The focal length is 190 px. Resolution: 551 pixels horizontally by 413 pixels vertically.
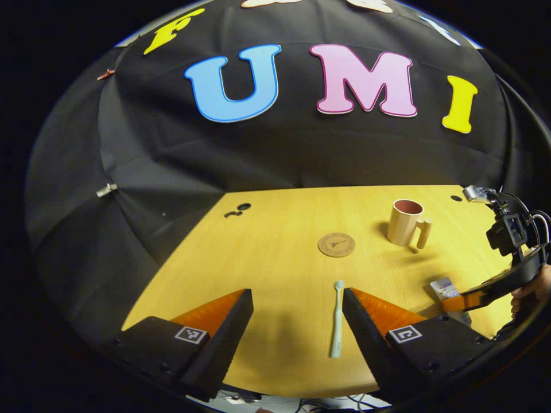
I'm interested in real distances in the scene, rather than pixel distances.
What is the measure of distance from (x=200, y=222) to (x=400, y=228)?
0.588 metres

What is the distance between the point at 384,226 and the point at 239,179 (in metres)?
0.539

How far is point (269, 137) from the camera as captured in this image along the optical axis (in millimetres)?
576

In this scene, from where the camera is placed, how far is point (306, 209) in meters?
0.578

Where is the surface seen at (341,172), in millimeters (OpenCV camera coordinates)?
(233, -139, 619)

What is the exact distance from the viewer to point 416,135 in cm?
46.8

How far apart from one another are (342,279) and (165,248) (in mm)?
704

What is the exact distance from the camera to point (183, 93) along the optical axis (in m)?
0.478

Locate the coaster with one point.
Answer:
[336,244]

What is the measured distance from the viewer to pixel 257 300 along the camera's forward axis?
0.973 feet

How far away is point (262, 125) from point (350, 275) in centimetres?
54.9

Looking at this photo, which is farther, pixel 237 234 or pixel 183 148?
pixel 183 148

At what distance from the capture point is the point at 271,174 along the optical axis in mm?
669

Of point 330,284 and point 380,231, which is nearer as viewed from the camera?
point 330,284

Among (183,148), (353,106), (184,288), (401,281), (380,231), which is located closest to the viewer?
(401,281)

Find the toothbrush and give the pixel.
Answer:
[337, 318]

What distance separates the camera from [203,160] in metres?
0.645

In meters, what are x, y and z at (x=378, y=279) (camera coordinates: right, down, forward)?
(0.194, 0.159, 0.287)

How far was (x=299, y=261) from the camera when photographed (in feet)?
1.248

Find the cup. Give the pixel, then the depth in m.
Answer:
[406, 222], 0.315 m
